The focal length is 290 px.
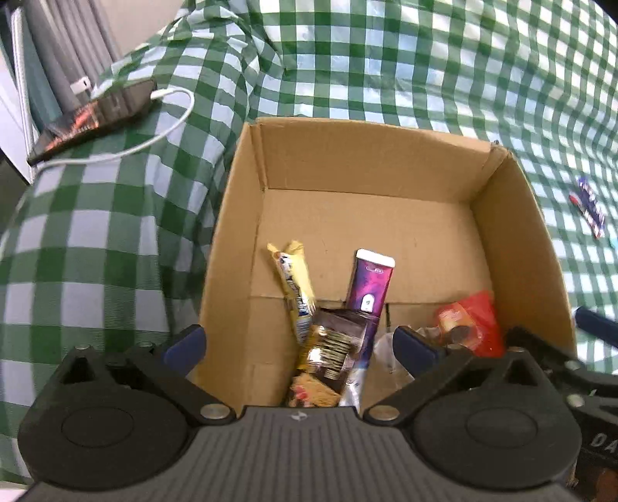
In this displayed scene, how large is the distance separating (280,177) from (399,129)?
0.456 feet

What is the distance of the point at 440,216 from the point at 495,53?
1.261 feet

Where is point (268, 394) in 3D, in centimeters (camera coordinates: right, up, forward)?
(-2.9, -11.8, 22.9)

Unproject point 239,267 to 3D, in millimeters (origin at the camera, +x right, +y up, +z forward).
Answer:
(-52, -8, 235)

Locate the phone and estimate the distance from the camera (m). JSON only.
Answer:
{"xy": [93, 116], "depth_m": 0.205}

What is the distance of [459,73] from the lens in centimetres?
39.3

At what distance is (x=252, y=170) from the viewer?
262mm

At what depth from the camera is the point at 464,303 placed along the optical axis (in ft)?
0.820

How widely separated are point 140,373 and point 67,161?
0.224 metres

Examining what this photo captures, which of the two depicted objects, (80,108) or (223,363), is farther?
(80,108)

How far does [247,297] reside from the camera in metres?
0.258

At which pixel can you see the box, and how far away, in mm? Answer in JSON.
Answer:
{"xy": [514, 247], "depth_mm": 237}

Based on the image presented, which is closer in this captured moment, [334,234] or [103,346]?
[103,346]

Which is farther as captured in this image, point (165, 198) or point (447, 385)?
point (165, 198)

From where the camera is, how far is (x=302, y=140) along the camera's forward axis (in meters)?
0.263

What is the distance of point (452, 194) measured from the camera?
0.308 m

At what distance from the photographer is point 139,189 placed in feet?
0.672

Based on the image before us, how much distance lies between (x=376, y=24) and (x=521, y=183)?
36.1 centimetres

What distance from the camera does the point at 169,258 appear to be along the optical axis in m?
0.226
